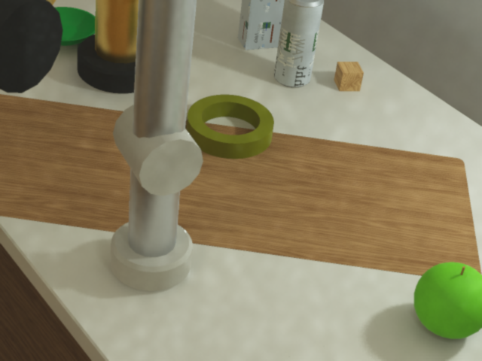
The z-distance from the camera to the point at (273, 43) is 1.4 meters.
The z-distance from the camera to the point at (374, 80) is 1.4 meters.
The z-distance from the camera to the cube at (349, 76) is 1.3 meters.
